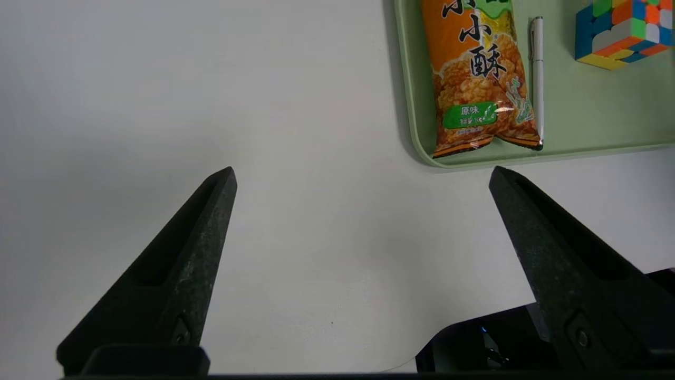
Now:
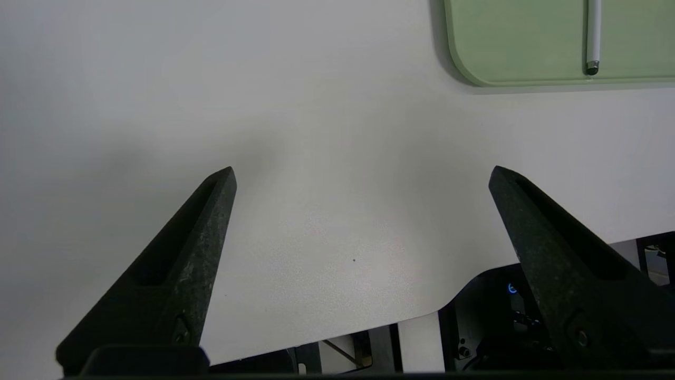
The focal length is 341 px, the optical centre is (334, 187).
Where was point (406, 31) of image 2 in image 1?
[374, 125]
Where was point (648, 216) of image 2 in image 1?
hidden
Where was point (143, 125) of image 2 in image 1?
[154, 218]
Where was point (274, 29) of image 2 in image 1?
[262, 132]
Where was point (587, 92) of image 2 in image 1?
[533, 168]
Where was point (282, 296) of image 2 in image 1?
[270, 356]
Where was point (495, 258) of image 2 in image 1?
[456, 316]
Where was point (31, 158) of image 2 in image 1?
[64, 251]
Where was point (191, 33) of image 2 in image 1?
[194, 140]
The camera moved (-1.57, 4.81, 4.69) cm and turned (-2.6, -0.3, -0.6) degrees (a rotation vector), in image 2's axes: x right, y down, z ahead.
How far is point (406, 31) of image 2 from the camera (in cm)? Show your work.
In image 1: (374, 125)
Lens distortion: small
Without the rotation = (374, 125) rotated by (2.6, 0.3, 0.6) degrees = (377, 109)
Shift in y = 109 - 31 = 78 px
Pixels from centre = 109 - 187 = -78 px
Depth = (focal length × move down - pixels from centre × move ahead) / shift = (341 × 4.81 - (-78) × 4.69) / 78 = (1640.21 - (-365.82)) / 78 = 2006.03 / 78 = 25.7 cm
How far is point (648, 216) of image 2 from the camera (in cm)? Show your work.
In image 1: hidden, so can't triangulate
Depth by eye ≈ 31.1 cm
